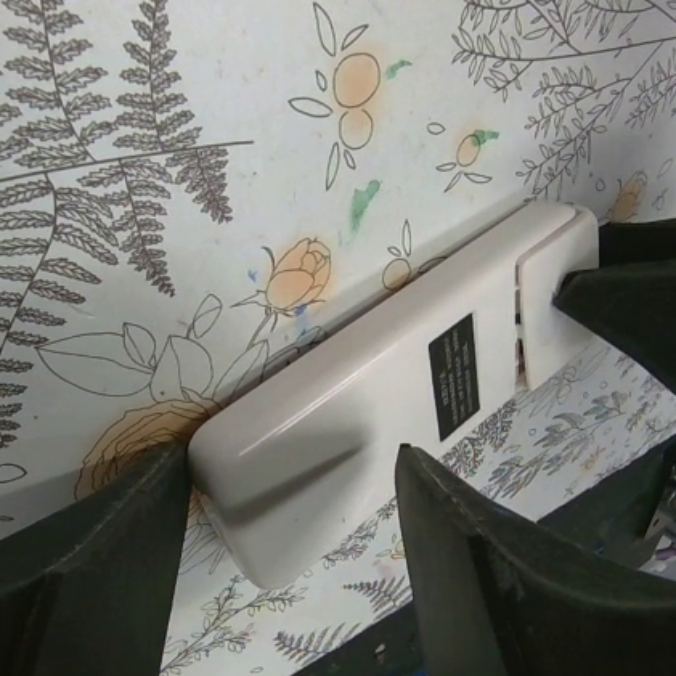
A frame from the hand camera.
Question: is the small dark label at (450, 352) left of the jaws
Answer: nope

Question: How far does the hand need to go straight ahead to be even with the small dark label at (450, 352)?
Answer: Around 0.030m forward.

